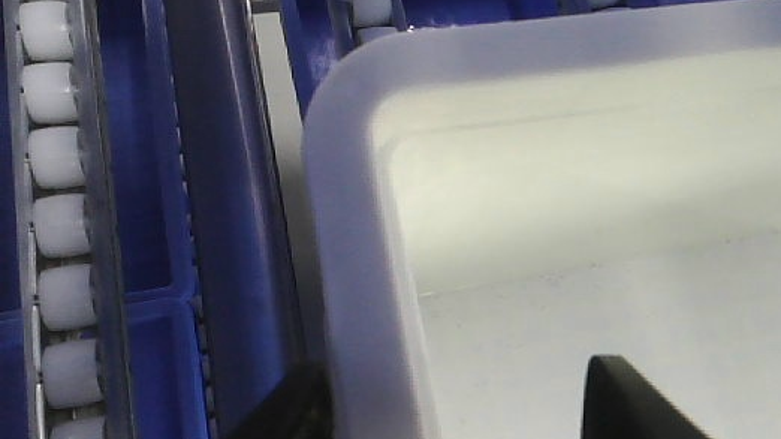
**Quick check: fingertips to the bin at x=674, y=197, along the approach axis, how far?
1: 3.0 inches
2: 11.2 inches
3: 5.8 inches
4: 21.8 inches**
3

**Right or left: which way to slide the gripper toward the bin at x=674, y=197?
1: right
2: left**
1

